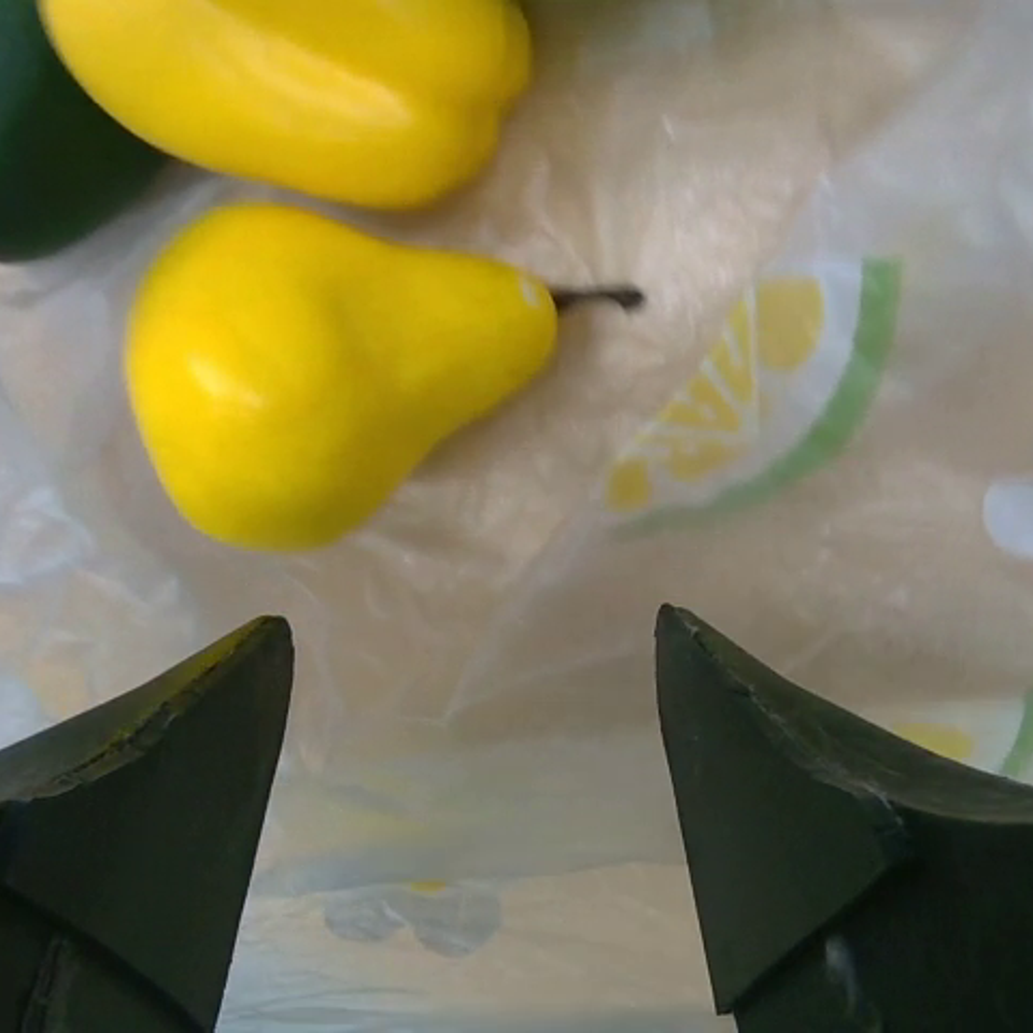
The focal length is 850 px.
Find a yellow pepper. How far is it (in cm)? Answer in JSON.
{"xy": [306, 89], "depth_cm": 16.4}
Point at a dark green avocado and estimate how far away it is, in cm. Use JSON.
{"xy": [5, 140], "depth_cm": 19.5}
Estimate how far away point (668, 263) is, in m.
0.192
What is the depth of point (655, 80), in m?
0.187
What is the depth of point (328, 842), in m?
0.255
